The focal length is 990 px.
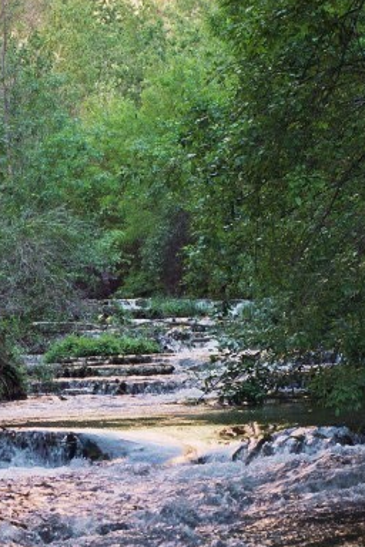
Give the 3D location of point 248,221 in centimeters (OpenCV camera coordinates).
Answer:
(50, -39, 769)

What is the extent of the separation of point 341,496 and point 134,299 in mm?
25185

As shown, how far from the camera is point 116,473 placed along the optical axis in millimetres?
12157

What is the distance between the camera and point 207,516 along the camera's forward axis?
31.4 feet

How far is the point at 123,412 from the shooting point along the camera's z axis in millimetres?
16989

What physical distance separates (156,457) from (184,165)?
19.3 ft

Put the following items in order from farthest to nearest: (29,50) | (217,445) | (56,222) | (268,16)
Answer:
(29,50) > (56,222) > (217,445) > (268,16)

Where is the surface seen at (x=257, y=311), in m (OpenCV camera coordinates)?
(0.94, 0.48, 12.61)

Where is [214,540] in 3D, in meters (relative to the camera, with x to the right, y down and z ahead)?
(0.28, 2.34, 8.55)

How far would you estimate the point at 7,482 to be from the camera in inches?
472

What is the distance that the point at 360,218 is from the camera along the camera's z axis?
6.94 metres

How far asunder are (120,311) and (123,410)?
394 inches

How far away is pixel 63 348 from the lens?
2397cm

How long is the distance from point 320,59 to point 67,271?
18.9 m

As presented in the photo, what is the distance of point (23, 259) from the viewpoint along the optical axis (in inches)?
892

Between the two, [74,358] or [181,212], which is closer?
[74,358]

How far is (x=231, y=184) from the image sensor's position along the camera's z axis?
278 inches

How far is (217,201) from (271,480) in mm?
5002

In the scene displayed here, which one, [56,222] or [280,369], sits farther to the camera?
[56,222]

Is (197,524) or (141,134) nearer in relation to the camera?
(197,524)

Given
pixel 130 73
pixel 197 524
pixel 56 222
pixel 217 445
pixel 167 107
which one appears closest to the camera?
pixel 197 524

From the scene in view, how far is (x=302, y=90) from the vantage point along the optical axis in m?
6.30

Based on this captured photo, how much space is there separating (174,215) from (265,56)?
103 feet
